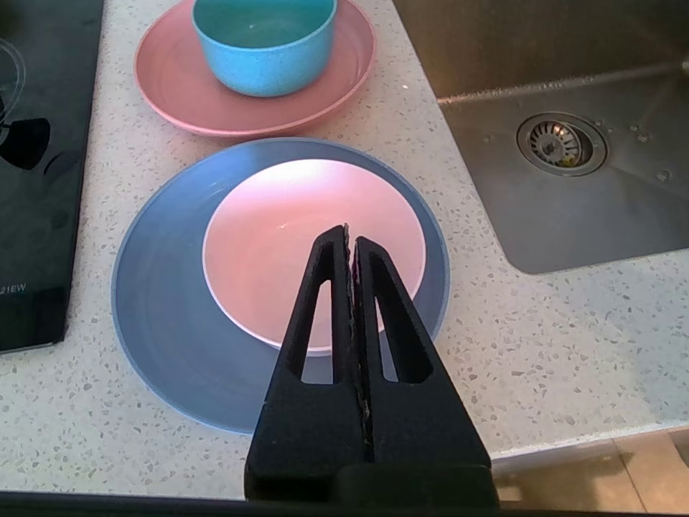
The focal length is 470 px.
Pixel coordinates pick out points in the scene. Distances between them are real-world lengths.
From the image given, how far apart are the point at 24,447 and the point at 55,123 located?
0.291 metres

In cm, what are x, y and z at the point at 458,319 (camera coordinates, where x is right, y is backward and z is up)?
(7.3, -30.9, -4.0)

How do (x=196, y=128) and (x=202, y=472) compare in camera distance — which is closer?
(x=202, y=472)

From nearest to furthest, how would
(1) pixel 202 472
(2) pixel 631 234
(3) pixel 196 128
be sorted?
(1) pixel 202 472 → (3) pixel 196 128 → (2) pixel 631 234

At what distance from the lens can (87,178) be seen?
0.382 meters

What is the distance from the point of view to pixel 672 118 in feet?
2.300

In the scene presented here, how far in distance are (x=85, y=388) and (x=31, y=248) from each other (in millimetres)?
126

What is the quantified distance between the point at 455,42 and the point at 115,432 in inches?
24.14

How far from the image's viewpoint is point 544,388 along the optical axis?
0.290m

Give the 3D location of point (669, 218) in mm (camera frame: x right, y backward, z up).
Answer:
(399, -613, 49)

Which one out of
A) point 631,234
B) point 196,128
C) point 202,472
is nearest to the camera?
point 202,472

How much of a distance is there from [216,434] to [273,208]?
0.148 meters

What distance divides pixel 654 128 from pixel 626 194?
134 millimetres

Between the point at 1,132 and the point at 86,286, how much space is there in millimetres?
206

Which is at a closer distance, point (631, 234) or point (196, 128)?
point (196, 128)

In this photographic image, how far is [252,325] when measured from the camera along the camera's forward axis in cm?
26.4

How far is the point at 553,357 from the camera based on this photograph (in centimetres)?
30.0

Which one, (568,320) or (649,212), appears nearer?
(568,320)

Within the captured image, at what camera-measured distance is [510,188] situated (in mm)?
635

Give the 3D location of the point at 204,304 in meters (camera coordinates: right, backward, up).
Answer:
(-0.094, -0.303, -0.031)

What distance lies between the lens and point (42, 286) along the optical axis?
0.311m

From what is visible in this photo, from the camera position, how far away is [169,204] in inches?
13.14

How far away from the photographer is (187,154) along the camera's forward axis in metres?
0.392
